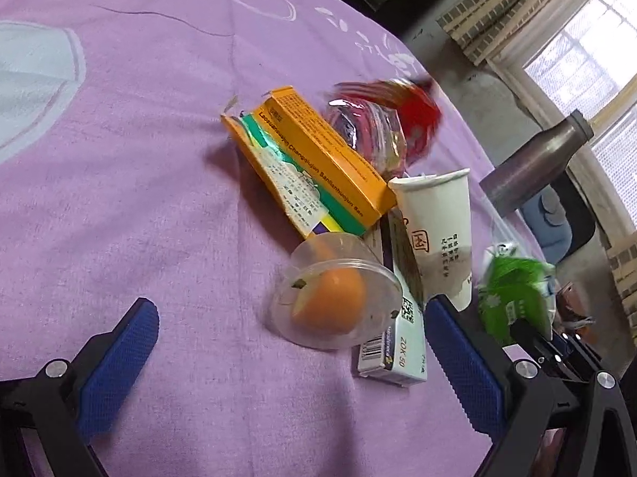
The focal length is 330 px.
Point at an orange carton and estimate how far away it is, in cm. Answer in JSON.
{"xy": [292, 123], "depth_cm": 19.2}
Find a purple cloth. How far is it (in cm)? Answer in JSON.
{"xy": [248, 442], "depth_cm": 10.4}
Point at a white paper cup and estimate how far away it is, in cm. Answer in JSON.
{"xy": [434, 205], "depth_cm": 15.9}
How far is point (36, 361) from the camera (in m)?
0.079
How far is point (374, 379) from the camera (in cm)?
15.4
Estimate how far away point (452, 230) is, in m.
0.162
